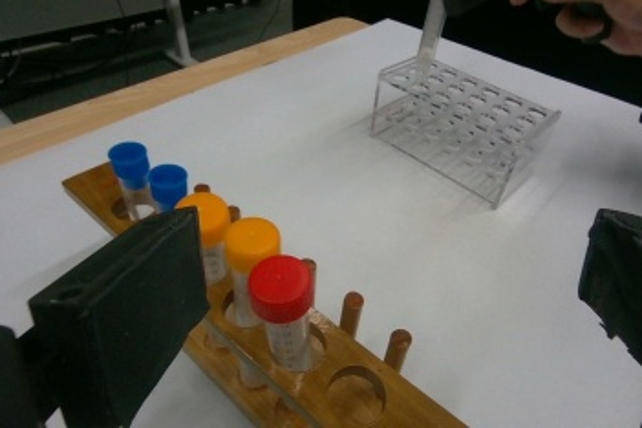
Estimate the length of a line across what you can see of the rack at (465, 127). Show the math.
Real size ~ 10.0 cm
Edges: (431, 169), (476, 79)
Size in the image = sqrt((476 - 431)**2 + (169 - 79)**2) = 101 px
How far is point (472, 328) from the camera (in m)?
0.270
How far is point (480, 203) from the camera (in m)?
0.364
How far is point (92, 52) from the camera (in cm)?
181.0
